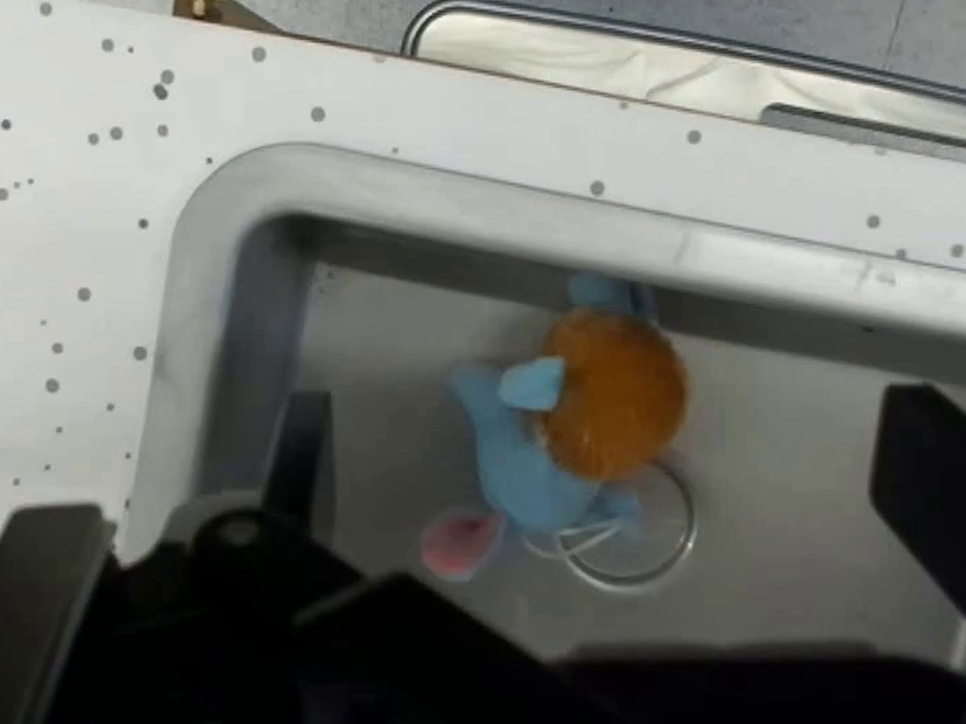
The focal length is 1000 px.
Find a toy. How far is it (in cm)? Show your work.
Position in the image: (578, 412)
Opposite edges: (469, 418), (661, 451)
Span in the image = √((661 - 469)² + (451 - 418)²) = 195 px
Physical span ≈ 5.4 cm
Distance = focal length × physical span / span in the image = 1000 × 5.4 / 195 = 27.7 cm
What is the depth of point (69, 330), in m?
0.225
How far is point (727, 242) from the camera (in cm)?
21.3
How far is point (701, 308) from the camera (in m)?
0.285
